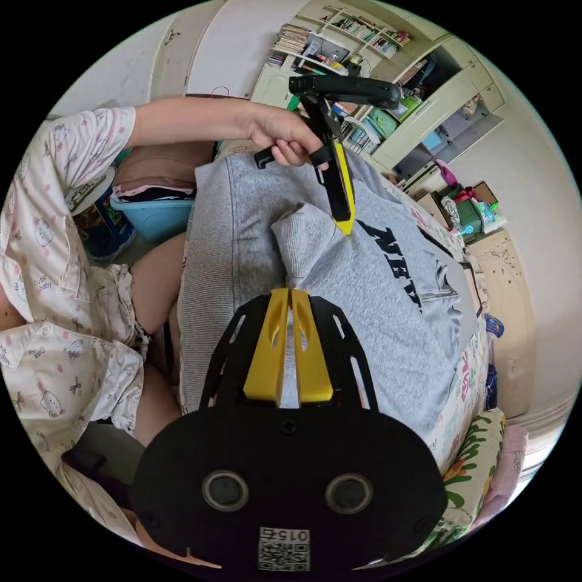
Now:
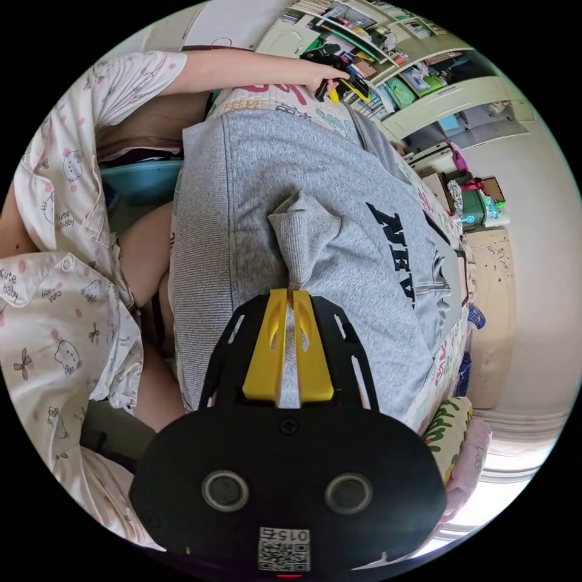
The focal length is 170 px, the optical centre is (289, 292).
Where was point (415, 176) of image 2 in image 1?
[407, 198]
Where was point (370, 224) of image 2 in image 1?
[362, 236]
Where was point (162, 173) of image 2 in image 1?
[177, 212]
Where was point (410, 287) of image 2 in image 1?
[414, 293]
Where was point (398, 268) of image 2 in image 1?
[397, 276]
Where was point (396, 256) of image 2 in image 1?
[393, 264]
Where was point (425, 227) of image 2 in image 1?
[422, 240]
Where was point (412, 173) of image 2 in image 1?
[403, 195]
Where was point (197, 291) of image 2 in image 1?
[204, 287]
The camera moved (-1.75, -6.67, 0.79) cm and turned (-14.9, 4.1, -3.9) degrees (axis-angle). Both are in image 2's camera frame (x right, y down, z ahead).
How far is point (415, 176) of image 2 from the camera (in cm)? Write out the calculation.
Match in image 1: (407, 198)
Lens distortion: too large to triangulate
Depth by eye: about 74.1 cm
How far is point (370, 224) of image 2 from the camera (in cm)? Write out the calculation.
Match in image 1: (362, 236)
Lens distortion: too large to triangulate
Depth by eye: about 33.1 cm
